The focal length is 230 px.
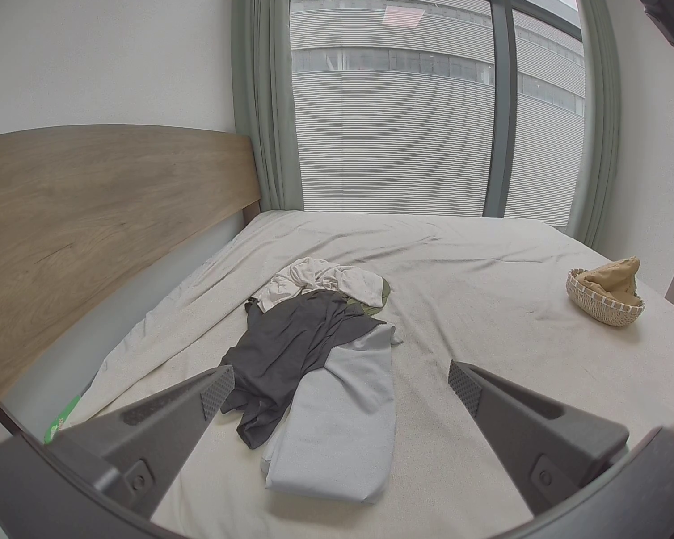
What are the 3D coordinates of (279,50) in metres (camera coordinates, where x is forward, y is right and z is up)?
(0.908, -0.314, 1.176)

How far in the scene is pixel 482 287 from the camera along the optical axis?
62.5 centimetres

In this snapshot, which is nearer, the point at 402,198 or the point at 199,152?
the point at 199,152

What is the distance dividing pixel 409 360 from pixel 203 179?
2.997 ft

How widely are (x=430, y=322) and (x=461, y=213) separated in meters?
1.289

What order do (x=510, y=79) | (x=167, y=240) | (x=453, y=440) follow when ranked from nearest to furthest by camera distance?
(x=453, y=440)
(x=167, y=240)
(x=510, y=79)

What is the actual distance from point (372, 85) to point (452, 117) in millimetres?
561

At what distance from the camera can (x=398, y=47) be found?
1034 mm

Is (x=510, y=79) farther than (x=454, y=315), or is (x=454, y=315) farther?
(x=510, y=79)

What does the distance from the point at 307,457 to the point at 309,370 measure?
0.143 metres

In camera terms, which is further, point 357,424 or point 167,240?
point 167,240

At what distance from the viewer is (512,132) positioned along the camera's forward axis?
3.640ft

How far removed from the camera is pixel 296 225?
43.88 inches

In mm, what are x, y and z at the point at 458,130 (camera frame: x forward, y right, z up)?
(1255, 804, 903)

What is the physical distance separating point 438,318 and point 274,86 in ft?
4.421

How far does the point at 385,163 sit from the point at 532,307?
1.184 metres

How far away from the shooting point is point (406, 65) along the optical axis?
1087mm

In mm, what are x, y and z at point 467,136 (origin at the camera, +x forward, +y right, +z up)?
(1267, 875, 875)

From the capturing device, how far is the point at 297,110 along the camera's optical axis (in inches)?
48.69

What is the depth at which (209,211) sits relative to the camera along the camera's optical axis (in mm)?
837

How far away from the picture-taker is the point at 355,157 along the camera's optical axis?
1.362m

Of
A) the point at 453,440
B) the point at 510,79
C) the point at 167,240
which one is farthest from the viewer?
the point at 510,79

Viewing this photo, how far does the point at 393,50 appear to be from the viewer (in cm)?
104.6
